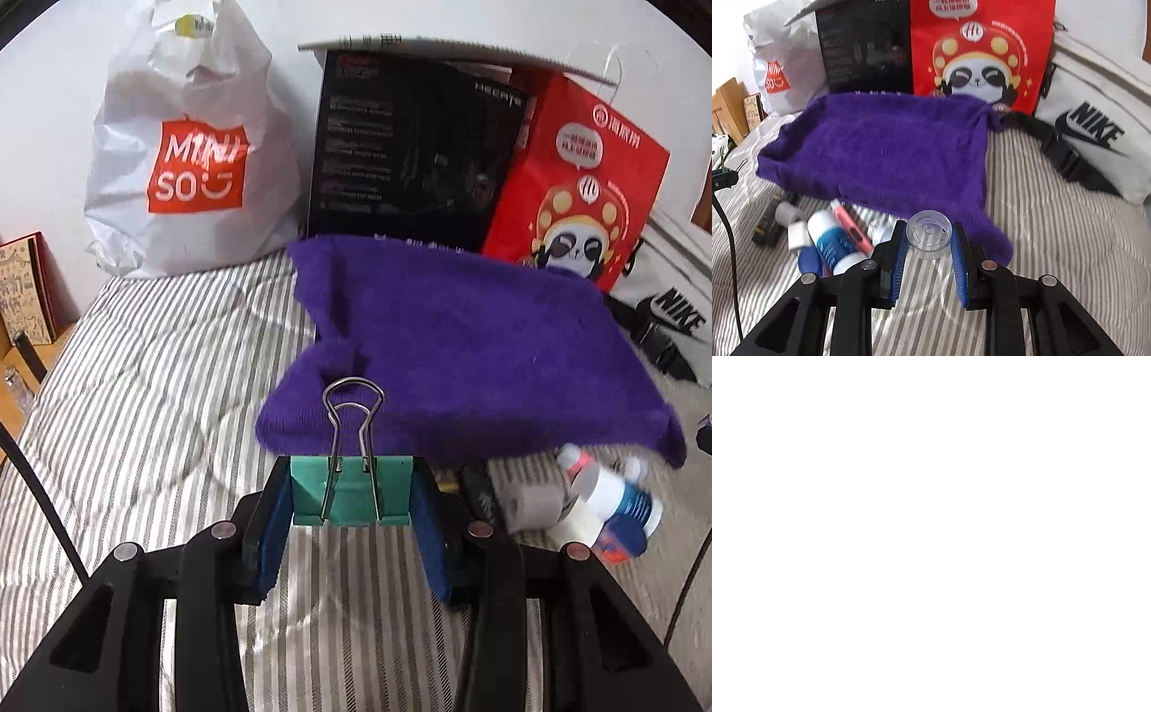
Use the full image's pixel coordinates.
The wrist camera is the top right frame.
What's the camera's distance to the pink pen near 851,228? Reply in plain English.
Depth: 185 millimeters.
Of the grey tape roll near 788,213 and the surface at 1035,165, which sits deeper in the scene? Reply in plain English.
Looks like the surface at 1035,165.
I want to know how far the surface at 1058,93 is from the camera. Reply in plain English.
Approximately 262 millimeters.
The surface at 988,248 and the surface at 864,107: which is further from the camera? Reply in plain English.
My answer is the surface at 864,107.
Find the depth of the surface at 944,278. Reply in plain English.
Maybe 167 millimeters.
